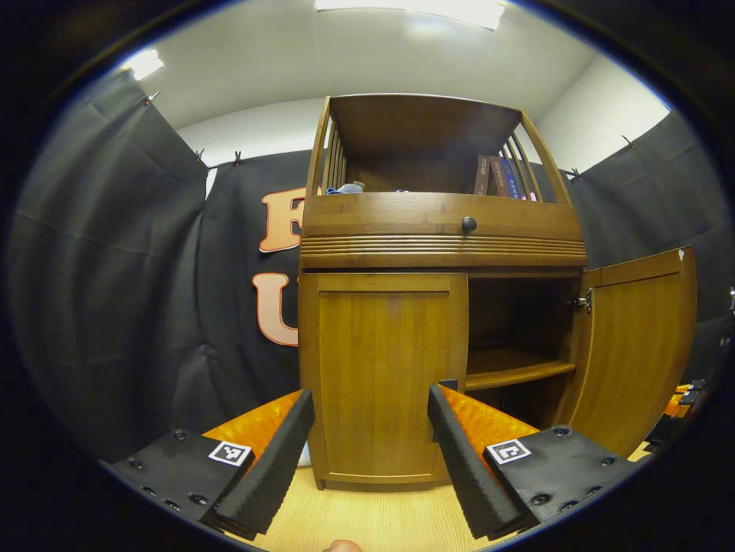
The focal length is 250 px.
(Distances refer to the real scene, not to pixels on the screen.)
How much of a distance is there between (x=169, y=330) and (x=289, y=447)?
904 mm

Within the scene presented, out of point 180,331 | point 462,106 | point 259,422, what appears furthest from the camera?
point 180,331

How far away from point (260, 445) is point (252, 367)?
958mm

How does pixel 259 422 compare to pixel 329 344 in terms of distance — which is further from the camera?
pixel 329 344

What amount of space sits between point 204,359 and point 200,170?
1024mm

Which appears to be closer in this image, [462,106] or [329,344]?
[329,344]

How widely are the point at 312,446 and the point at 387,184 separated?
0.888 meters

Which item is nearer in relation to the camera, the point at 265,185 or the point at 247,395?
the point at 247,395

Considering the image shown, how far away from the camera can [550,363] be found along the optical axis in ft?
1.295

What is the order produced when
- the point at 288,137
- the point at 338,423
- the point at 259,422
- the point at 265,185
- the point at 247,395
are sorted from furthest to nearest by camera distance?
the point at 288,137 → the point at 265,185 → the point at 247,395 → the point at 338,423 → the point at 259,422

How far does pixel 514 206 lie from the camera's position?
0.389 m

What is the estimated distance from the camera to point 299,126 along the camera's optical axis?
140.5cm

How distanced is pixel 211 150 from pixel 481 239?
1.976 meters

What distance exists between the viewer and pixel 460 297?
1.207ft

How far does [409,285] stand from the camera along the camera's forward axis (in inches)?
14.80

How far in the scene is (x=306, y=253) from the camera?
401 mm

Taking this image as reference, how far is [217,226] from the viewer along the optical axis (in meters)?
0.924

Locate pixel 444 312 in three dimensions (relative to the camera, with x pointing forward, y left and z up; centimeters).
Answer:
(36.7, -12.1, -6.5)

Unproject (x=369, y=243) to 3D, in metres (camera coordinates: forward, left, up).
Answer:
(0.393, -0.003, 0.060)

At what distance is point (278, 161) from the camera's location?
102.9 cm

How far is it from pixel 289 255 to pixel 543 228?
79.7 centimetres

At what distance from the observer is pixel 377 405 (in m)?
0.356

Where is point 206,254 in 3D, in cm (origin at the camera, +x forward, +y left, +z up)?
(88.0, 68.8, 10.8)
